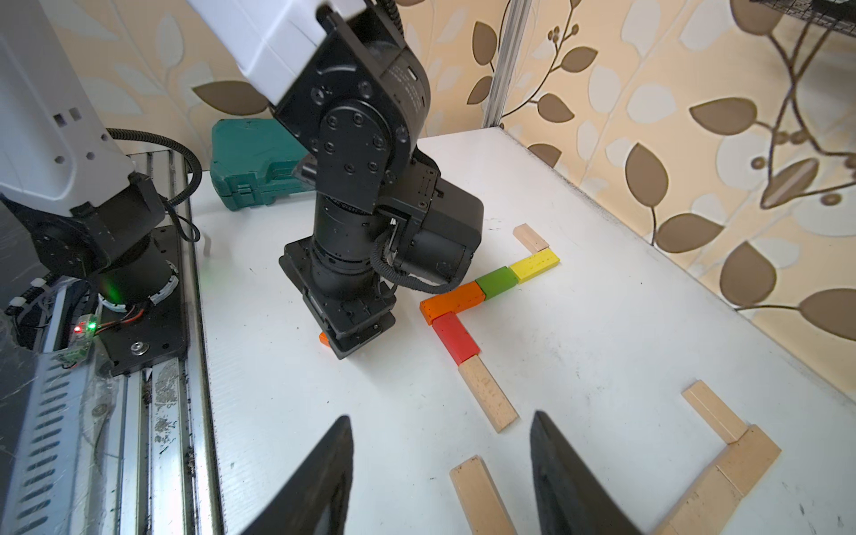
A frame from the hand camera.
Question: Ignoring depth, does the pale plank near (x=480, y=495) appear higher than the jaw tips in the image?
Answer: no

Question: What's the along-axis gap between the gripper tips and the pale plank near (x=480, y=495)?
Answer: 91 millimeters

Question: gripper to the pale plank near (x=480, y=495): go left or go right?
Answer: right

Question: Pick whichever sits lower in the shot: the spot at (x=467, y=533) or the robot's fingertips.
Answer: the spot at (x=467, y=533)

